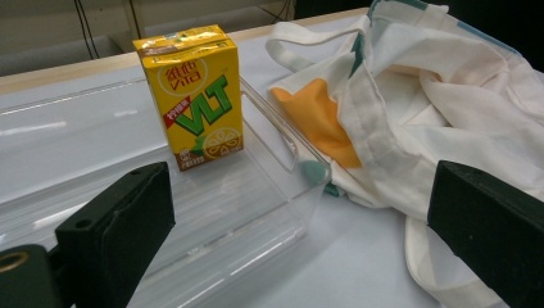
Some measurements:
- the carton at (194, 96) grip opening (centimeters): 6.4
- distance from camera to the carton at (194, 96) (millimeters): 208
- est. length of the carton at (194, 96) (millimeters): 114
